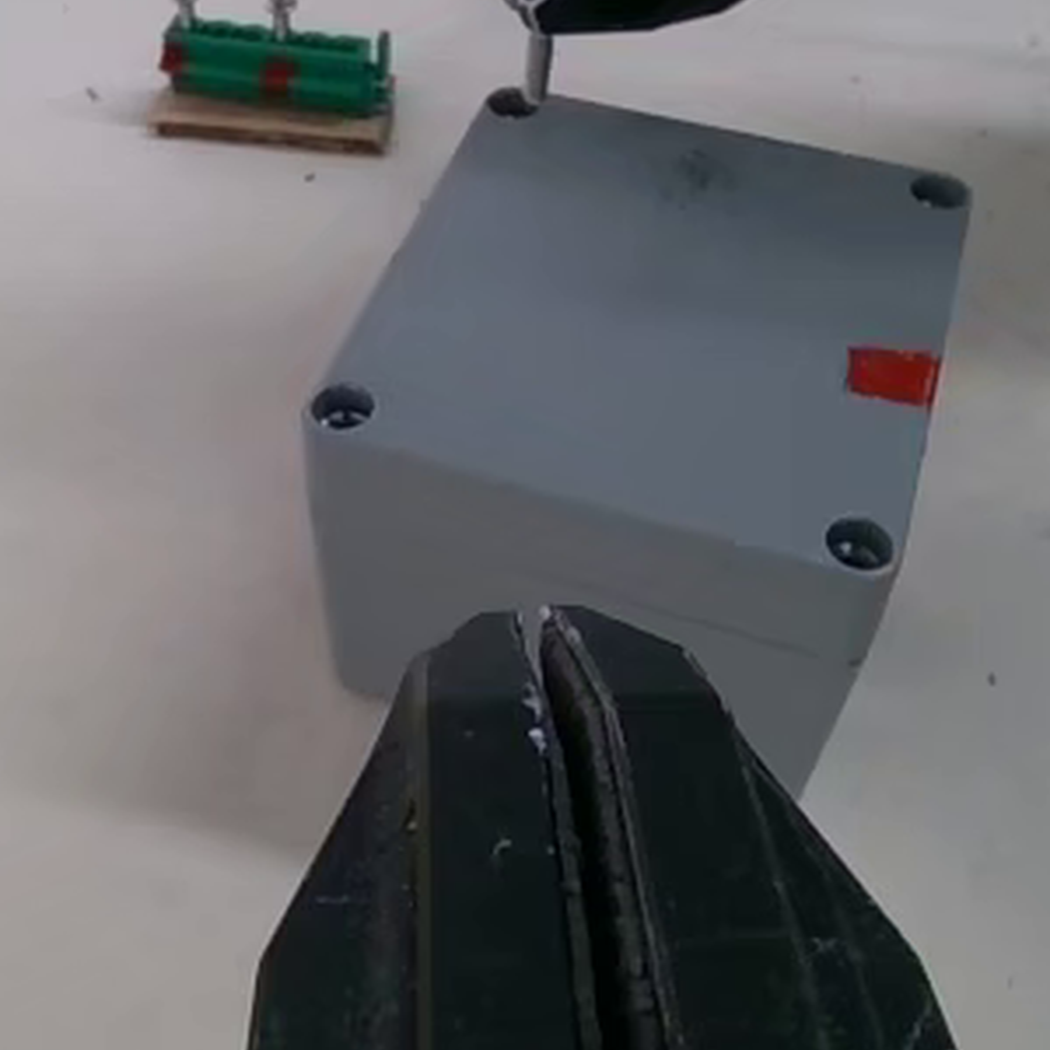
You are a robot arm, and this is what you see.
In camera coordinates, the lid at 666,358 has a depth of 6.9 inches.
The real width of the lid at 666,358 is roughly 2.8 inches.
